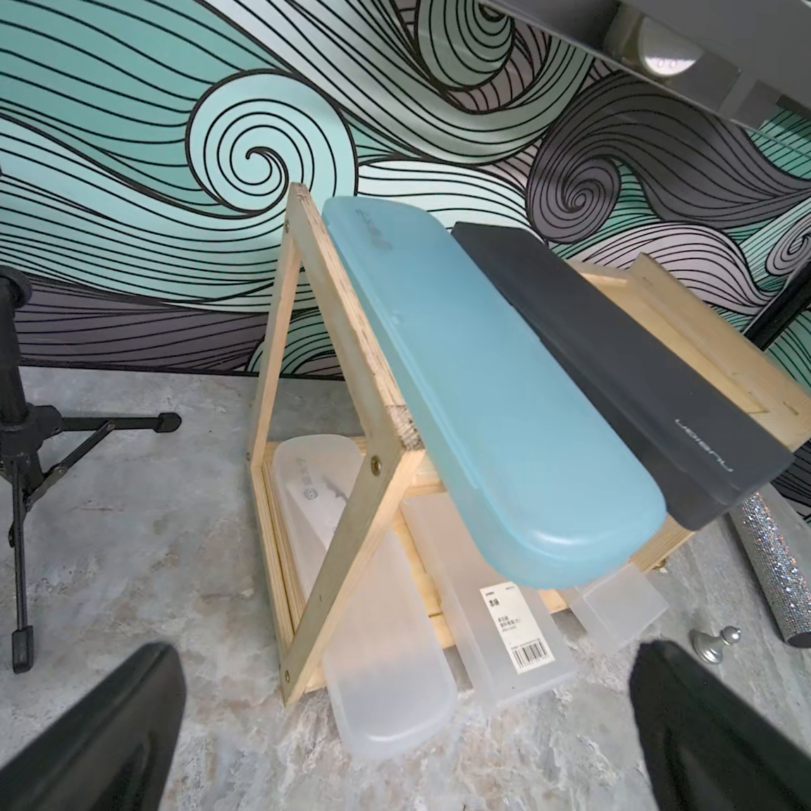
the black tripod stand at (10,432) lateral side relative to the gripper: left
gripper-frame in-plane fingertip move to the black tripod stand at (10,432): left 23 cm / down 5 cm
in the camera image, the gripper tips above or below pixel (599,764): above
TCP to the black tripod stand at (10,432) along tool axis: 17 cm
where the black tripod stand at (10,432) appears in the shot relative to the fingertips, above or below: above
